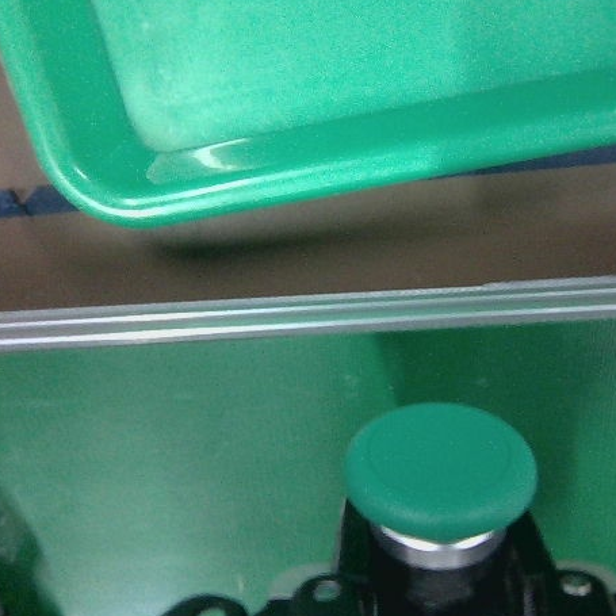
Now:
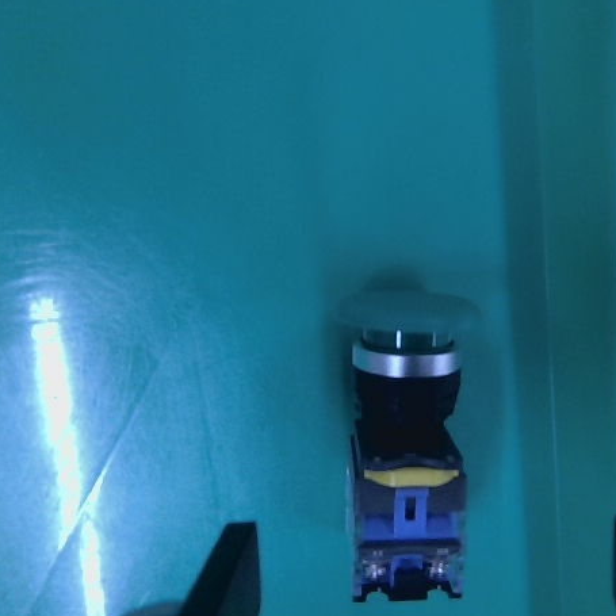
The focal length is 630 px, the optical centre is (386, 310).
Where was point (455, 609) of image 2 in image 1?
out of view
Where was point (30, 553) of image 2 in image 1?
out of view
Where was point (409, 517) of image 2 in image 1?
out of view
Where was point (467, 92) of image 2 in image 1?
out of view
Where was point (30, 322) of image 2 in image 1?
out of view
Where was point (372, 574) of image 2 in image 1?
out of view
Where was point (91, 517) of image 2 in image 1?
out of view
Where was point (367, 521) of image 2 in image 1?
out of view
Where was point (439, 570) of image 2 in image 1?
out of view
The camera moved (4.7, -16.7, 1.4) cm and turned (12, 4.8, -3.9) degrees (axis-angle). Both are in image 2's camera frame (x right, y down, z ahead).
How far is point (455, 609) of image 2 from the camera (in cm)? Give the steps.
Match in image 1: out of view, so can't triangulate
Estimated depth ≈ 20.4 cm
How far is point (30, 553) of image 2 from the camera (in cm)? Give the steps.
Match in image 1: out of view, so can't triangulate
Estimated depth ≈ 19.1 cm
